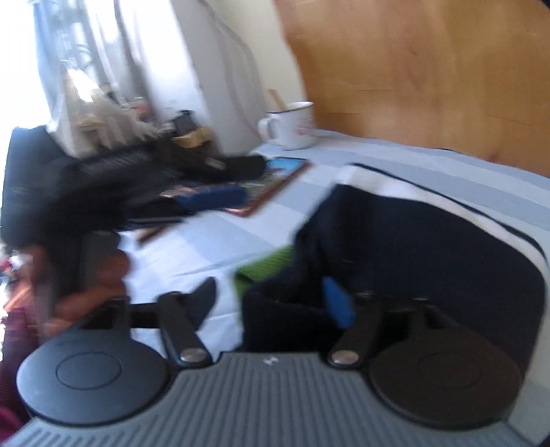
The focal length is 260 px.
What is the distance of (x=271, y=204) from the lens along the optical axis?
1.534ft

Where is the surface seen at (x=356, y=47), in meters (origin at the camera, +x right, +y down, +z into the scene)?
(0.151, -0.332, 0.372)

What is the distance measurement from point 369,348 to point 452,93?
45.6cm

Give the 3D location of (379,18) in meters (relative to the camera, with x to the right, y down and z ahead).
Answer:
(0.177, -0.352, 0.298)

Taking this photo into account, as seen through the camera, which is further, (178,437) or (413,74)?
(413,74)

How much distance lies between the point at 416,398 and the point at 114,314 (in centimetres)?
9.3

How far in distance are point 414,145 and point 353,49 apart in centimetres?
22.7

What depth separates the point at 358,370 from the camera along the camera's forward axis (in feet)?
0.175

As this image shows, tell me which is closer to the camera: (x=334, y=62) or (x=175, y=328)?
(x=175, y=328)

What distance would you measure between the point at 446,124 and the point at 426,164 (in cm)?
8.9

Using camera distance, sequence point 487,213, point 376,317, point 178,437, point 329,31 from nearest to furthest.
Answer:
point 178,437, point 376,317, point 487,213, point 329,31

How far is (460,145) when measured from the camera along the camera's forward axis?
0.366 meters

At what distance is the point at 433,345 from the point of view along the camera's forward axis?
5.5 cm

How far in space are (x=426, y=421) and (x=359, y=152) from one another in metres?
0.531

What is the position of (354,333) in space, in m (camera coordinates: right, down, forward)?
(0.023, 0.031, 0.068)

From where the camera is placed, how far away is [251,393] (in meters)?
0.045

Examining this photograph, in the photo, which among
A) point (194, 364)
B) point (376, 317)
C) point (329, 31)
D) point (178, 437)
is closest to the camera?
point (178, 437)

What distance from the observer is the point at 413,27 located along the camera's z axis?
277 mm

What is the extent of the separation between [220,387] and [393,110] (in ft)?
1.714

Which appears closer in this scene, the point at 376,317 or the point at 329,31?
the point at 376,317

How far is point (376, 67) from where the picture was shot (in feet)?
1.254

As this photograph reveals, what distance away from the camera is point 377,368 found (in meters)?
0.051

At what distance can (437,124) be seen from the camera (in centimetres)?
37.6
